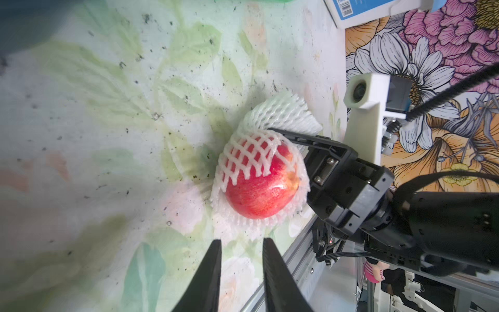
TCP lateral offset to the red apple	10 millimeters to the right
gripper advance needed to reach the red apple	34 millimeters
